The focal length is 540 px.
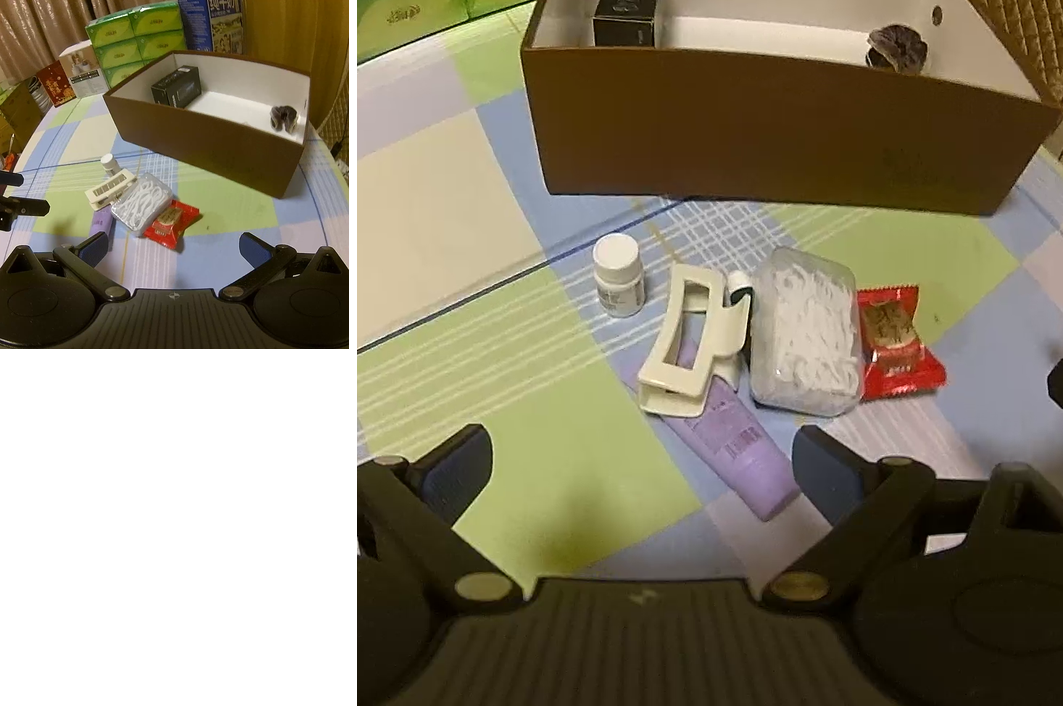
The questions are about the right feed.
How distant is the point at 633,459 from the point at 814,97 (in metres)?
0.218

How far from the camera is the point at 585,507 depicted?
25.7 cm

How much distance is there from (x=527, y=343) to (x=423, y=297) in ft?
0.253

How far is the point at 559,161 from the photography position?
1.020ft

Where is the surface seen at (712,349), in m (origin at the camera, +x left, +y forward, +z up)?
(-0.001, 0.265, 0.002)

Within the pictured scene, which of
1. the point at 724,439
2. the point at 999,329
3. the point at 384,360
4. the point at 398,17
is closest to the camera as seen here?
the point at 724,439

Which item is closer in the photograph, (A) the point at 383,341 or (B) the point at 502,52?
(A) the point at 383,341

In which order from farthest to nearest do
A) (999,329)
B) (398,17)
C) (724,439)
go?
(398,17) > (999,329) > (724,439)

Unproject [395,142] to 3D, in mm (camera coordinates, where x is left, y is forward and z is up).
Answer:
(246, 349, 164)

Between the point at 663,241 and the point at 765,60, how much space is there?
5.20 inches

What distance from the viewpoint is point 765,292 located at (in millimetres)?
286

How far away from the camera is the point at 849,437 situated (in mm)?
287

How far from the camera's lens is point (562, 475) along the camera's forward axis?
263 millimetres

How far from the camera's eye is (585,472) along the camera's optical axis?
0.265 meters

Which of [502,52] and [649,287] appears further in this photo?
[502,52]

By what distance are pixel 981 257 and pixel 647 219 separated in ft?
0.794

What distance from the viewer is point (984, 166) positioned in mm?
323

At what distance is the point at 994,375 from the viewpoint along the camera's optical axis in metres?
0.313

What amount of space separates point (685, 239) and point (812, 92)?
123mm

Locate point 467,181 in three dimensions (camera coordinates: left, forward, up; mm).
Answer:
(169, 339, 120)

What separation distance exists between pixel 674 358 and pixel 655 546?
0.096m

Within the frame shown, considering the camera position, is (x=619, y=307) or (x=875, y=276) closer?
(x=619, y=307)

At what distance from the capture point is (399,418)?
264 millimetres
